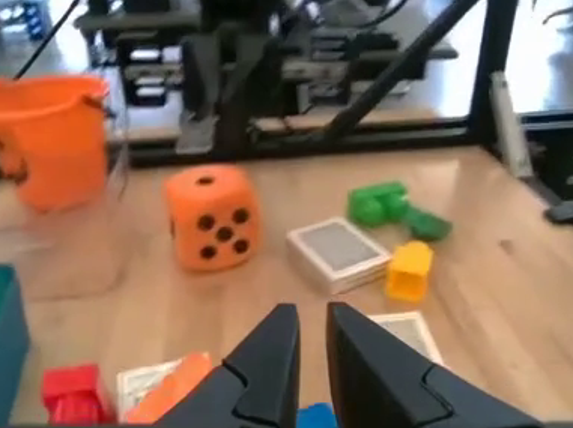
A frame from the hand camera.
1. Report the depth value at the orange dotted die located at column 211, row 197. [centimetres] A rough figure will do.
~44 cm.
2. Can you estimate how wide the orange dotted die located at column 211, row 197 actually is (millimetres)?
~83 mm.
